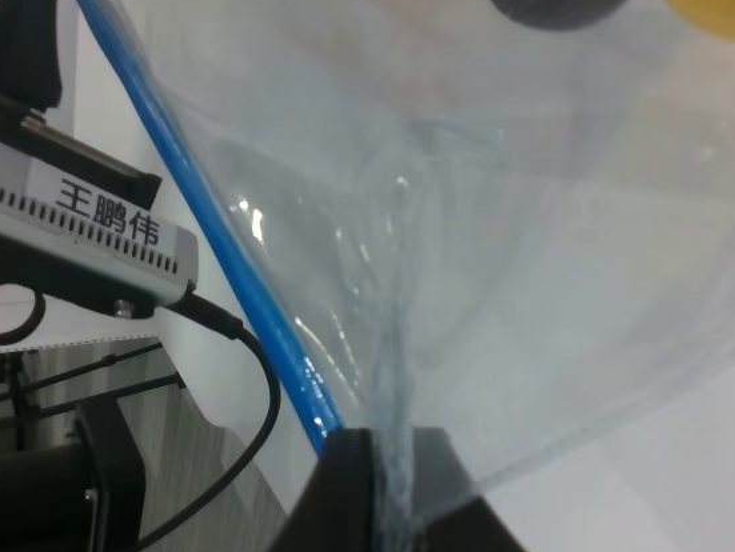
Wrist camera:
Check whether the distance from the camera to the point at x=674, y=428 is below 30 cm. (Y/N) Y
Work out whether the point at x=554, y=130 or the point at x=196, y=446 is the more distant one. The point at x=196, y=446
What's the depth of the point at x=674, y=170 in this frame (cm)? Approximately 23.0 cm
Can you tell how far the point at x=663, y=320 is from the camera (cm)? Approximately 23.3 cm
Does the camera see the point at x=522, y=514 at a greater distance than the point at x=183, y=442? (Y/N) N
